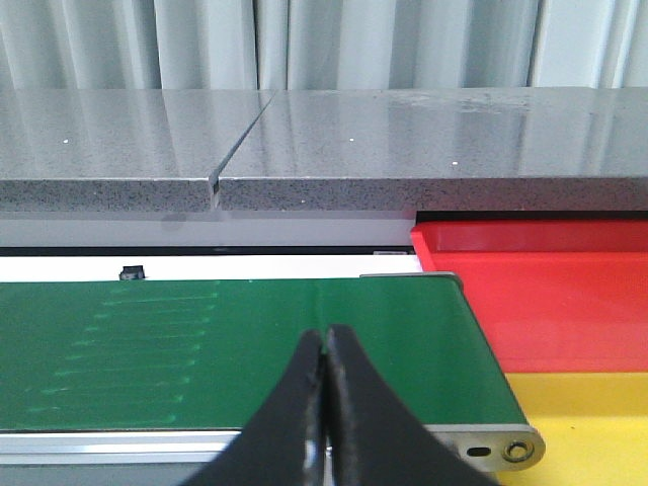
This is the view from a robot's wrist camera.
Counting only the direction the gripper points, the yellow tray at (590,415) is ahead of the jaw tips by 16.5 centimeters.
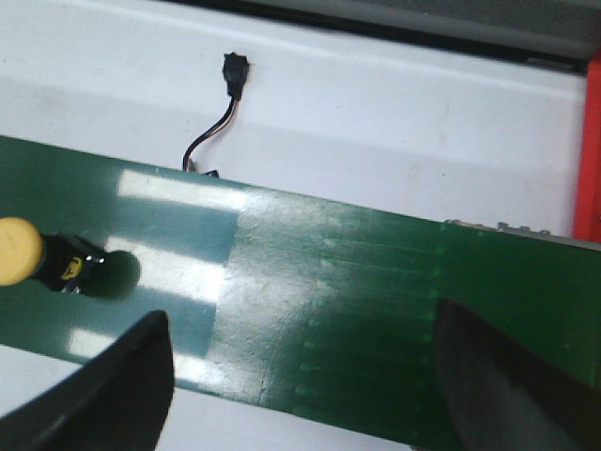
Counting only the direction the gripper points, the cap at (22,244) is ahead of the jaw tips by 11.7 centimeters.
